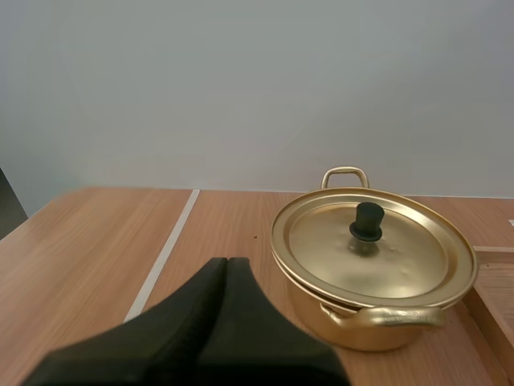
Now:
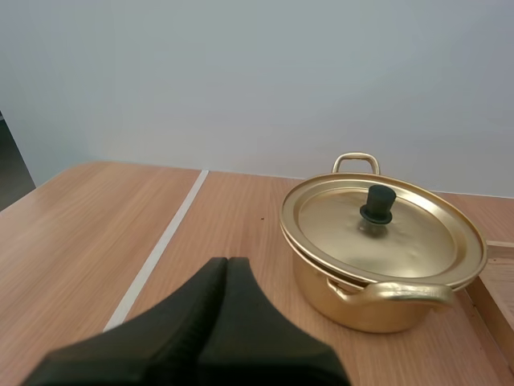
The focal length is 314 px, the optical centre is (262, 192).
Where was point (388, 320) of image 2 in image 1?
[384, 339]
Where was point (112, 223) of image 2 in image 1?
[105, 252]
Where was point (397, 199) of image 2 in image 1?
[388, 213]
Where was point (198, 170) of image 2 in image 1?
[189, 190]
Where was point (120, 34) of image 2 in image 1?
[102, 62]
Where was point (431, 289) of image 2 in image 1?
[422, 313]
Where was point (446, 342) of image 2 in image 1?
[445, 357]
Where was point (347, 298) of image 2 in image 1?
[341, 322]
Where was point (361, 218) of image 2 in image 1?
[350, 236]
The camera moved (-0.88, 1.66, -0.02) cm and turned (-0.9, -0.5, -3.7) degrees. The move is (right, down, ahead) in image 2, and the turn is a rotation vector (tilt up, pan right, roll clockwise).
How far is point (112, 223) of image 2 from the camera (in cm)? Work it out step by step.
In image 1: (105, 252)
Lens distortion: small
Without the rotation = (105, 252) rotated by (0.9, 0.5, 3.7) degrees = (105, 237)
Shift in y = 237 − 223 = 14 px
Pixels from centre = 237 − 192 = 45 px
Depth = (focal length × move down − pixels from centre × move ahead) ÷ shift = (314 × 1.66 − 45 × (-0.02)) ÷ 14 = (521.24 − (-0.9)) ÷ 14 = 522.14 ÷ 14 = 37.3 cm
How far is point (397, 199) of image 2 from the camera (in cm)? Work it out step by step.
In image 1: (388, 213)
Lens distortion: small
Without the rotation = (388, 213) rotated by (0.9, 0.5, 3.7) degrees = (390, 216)
Shift in y = 216 − 199 = 17 px
Pixels from centre = 216 − 192 = 24 px
Depth = (focal length × move down − pixels from centre × move ahead) ÷ shift = (314 × 1.66 − 24 × (-0.02)) ÷ 17 = (521.24 − (-0.48)) ÷ 17 = 521.72 ÷ 17 = 30.7 cm
